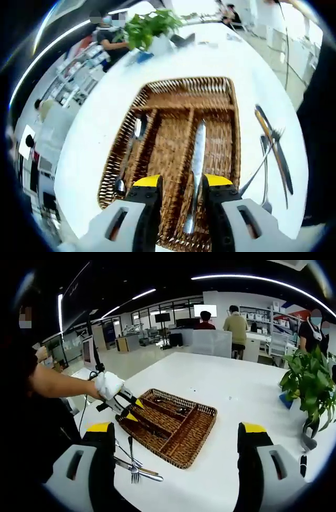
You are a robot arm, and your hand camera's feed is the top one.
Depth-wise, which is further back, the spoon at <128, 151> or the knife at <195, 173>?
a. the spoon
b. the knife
a.
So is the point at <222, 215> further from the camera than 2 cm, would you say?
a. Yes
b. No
a.
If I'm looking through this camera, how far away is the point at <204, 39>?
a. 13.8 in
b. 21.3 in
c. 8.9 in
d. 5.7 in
b.
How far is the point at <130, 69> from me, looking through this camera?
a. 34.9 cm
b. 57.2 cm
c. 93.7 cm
b.
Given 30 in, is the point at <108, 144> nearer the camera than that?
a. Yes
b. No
a.
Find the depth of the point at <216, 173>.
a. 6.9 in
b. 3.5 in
a.
